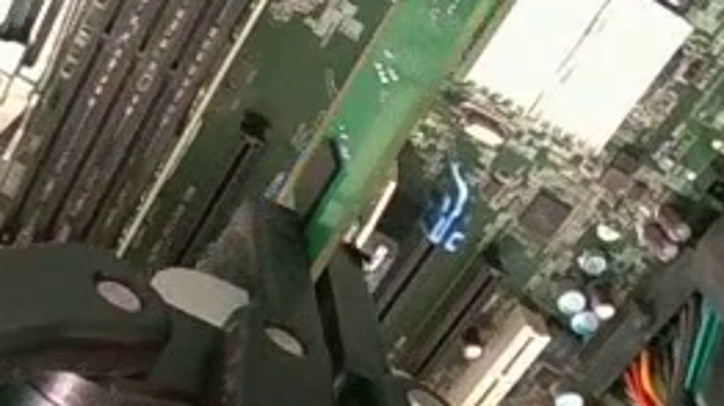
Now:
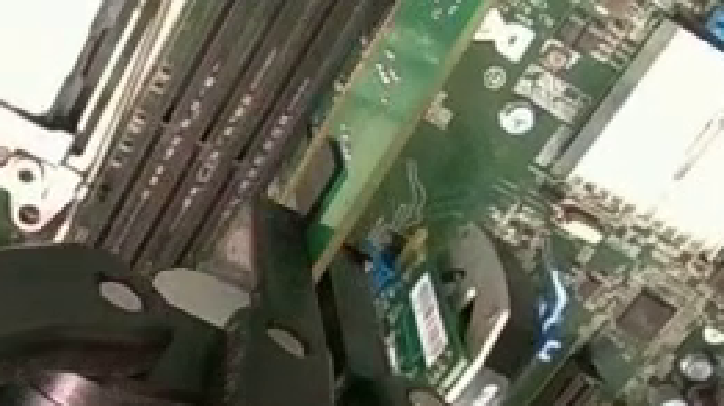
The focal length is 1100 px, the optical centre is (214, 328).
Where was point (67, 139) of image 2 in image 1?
[20, 50]
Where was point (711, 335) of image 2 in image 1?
[605, 233]
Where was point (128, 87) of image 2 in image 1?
[73, 2]
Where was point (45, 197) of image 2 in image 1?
[2, 104]
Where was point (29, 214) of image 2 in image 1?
out of view
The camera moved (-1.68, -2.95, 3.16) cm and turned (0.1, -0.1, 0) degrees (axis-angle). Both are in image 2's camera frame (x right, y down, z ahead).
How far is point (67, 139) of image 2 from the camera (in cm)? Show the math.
Match in image 1: (20, 50)
Lens distortion: small
With the camera's turn undone = (20, 50) rotated by (-0.1, 0.1, 0) degrees = (22, 52)
Disparity in y = 52 - 139 = -87 px
Pixels from centre = 52 - 328 = -276 px
Depth = (focal length * move down - pixels from centre * move ahead) / disparity = (1100 * (-2.95) - (-276) * 3.16) / (-87) = (-3245 - (-872.16)) / (-87) = -2372.84 / (-87) = 27.3 cm
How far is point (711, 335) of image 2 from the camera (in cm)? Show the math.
Match in image 1: (605, 233)
Lens distortion: small
With the camera's turn undone = (605, 233) rotated by (-0.1, 0.1, 0) degrees = (607, 235)
Disparity in x = 607 - 711 = -104 px
Pixels from centre = 607 - 214 = 393 px
Depth = (focal length * move right - pixels from centre * move ahead) / disparity = (1100 * (-1.68) - 393 * 3.16) / (-104) = (-1848 - 1241.88) / (-104) = -3089.88 / (-104) = 29.7 cm
